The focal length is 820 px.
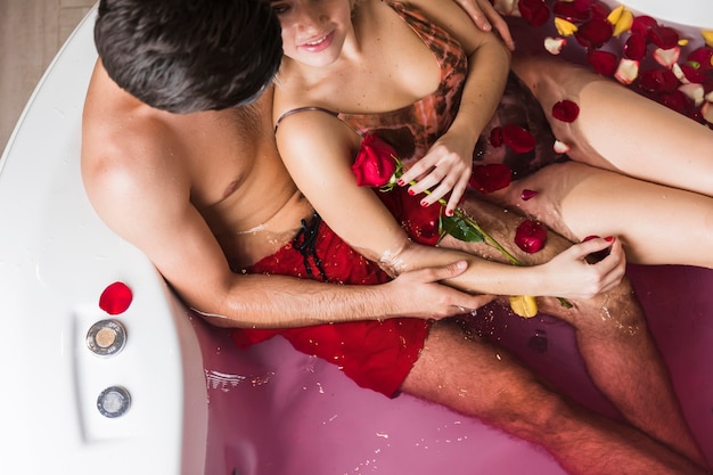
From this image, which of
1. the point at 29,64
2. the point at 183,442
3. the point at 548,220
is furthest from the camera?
the point at 29,64

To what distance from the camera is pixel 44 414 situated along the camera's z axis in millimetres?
1284

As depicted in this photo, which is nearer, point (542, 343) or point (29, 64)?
point (542, 343)

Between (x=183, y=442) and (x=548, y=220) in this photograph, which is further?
(x=548, y=220)

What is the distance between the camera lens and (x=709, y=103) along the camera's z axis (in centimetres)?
173

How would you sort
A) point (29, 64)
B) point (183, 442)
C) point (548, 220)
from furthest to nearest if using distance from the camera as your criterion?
1. point (29, 64)
2. point (548, 220)
3. point (183, 442)

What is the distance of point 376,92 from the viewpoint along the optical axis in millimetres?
1484

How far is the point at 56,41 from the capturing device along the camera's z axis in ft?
7.86

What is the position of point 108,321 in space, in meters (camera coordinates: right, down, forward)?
(-0.41, 0.14, 1.35)

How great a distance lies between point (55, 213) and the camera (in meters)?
1.41

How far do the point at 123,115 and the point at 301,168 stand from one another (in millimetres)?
291

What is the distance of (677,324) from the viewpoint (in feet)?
5.32

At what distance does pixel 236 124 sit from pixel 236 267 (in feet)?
1.00

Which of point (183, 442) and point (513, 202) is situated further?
point (513, 202)

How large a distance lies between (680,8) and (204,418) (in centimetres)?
128

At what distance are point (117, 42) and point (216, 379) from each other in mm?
726

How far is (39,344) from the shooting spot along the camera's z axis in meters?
1.33

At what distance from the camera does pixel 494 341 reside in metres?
1.59

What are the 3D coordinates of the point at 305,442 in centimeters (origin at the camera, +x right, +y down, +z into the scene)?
(-10, 39, 156)

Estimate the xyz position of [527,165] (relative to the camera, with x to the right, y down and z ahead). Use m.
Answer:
(0.35, -0.15, 1.66)

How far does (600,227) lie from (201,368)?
77cm

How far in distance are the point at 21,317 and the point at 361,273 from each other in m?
0.60

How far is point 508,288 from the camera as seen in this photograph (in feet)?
4.84
